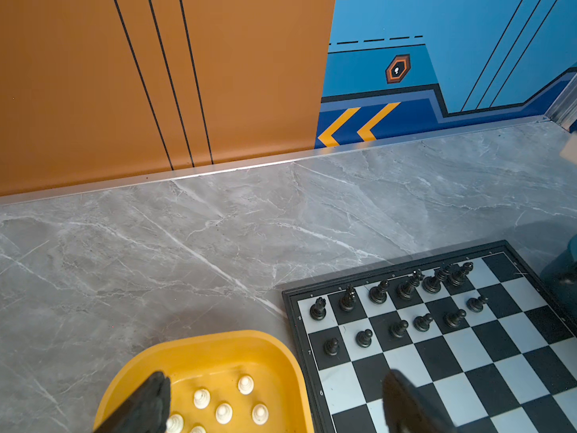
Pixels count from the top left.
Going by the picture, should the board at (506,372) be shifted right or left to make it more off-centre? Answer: right
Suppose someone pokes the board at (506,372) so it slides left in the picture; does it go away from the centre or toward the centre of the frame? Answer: toward the centre
